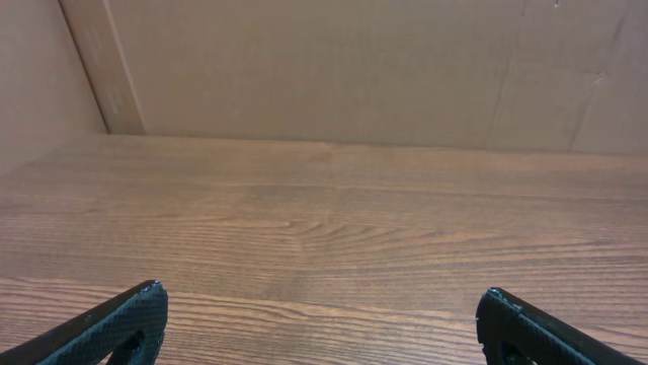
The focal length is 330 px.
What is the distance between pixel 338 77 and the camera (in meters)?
0.559

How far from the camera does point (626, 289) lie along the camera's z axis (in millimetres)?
313

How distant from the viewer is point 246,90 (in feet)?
1.934

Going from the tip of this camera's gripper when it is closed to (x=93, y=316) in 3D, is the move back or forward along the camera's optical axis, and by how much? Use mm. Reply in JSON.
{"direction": "back", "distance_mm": 26}

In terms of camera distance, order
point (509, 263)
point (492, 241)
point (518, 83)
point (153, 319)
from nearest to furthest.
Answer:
point (153, 319), point (509, 263), point (492, 241), point (518, 83)

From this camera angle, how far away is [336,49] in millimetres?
535

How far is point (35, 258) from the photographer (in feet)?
1.144

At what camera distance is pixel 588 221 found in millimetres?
407

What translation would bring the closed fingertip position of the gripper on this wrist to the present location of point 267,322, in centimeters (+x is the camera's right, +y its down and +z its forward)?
(-4.8, 8.6, 18.5)

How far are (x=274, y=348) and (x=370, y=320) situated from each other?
83 mm

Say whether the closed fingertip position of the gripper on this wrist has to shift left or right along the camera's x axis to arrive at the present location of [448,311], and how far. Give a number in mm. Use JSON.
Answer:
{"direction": "right", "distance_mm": 111}

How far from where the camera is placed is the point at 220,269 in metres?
0.335

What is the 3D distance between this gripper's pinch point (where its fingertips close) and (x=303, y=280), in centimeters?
23.7

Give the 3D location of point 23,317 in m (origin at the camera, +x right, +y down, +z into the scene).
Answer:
(-0.263, 0.117, 0.284)

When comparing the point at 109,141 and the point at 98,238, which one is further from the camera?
the point at 109,141

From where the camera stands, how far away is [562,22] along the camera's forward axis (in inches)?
19.05

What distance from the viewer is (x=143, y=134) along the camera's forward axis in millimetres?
663

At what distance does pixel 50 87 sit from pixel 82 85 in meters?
0.063

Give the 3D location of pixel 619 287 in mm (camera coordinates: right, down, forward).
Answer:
(285, 101, 316)

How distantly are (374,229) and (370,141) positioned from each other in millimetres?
260

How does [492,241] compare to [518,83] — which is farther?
[518,83]

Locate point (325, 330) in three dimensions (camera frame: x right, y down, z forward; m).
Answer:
(0.000, 0.123, 0.275)

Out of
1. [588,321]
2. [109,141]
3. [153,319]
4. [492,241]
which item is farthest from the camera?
[109,141]

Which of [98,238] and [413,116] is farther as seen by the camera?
[413,116]

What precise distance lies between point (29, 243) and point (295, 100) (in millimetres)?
417

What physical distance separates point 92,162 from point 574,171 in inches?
31.02

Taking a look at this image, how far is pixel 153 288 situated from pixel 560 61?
63.2 cm
